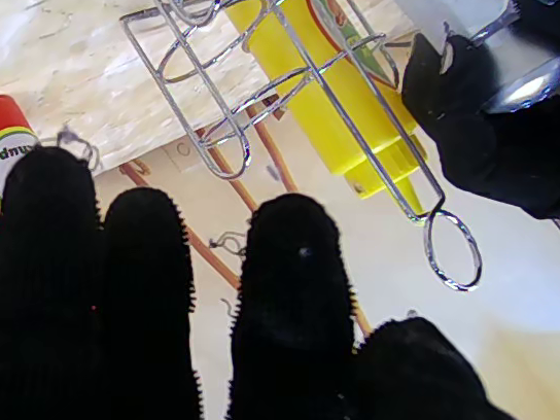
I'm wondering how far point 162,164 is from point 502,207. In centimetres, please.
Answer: about 41.9 centimetres
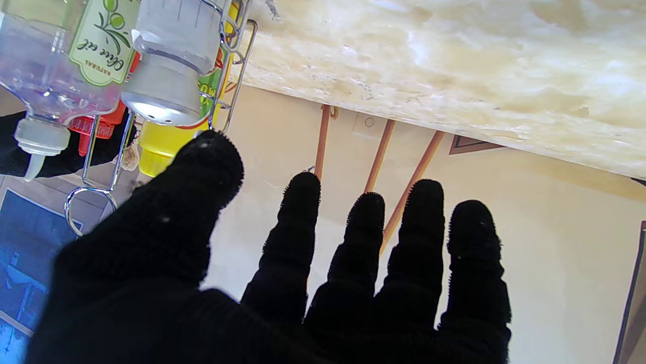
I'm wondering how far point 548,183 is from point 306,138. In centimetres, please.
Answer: about 32.3 centimetres
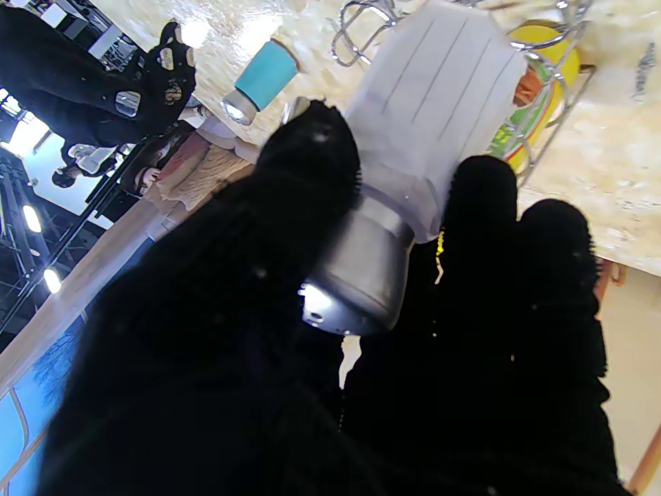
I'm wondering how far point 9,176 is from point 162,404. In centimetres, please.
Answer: about 532.7 centimetres
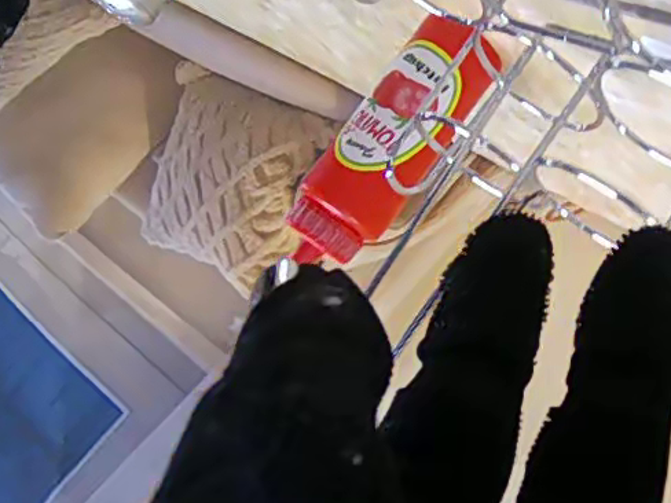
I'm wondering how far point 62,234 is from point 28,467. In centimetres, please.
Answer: about 20.6 centimetres
